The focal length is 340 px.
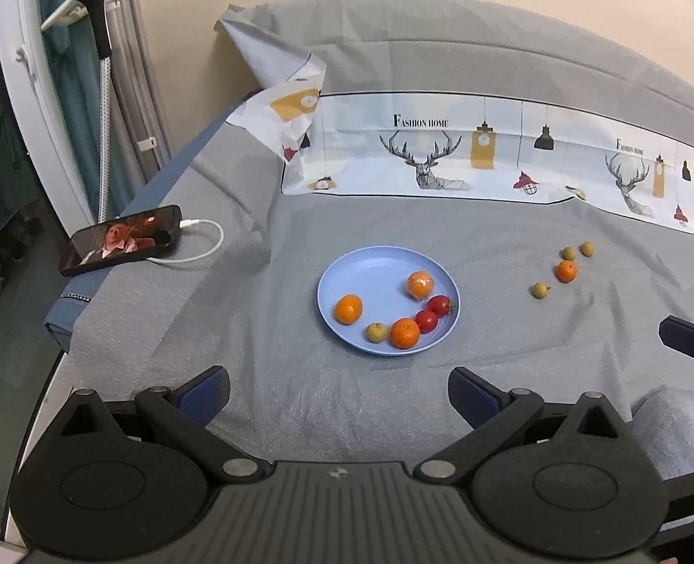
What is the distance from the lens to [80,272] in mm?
279

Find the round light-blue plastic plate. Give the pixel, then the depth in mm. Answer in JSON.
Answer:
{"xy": [373, 266], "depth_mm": 493}

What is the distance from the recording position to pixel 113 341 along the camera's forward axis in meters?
0.237

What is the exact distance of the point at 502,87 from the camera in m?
0.593

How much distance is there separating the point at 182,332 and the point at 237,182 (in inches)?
9.24

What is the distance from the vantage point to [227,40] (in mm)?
693

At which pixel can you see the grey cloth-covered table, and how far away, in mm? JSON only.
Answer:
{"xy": [305, 393], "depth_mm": 362}

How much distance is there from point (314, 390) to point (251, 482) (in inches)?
12.80

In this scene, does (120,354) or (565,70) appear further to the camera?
(565,70)

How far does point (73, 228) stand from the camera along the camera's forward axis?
78.5 cm

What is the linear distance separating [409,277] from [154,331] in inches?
12.66

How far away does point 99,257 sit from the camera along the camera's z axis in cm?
28.3

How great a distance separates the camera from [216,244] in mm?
344

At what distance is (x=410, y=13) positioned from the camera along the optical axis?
1.744 ft

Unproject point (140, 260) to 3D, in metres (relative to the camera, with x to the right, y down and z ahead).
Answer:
(-0.211, -0.023, 0.297)

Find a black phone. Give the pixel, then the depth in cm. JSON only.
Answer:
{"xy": [120, 239], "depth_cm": 30.2}

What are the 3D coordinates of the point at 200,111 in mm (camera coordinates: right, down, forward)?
(-438, -513, 848)

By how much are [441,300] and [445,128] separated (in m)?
0.450

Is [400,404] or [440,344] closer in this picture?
[400,404]

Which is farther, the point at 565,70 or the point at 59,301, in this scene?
the point at 565,70
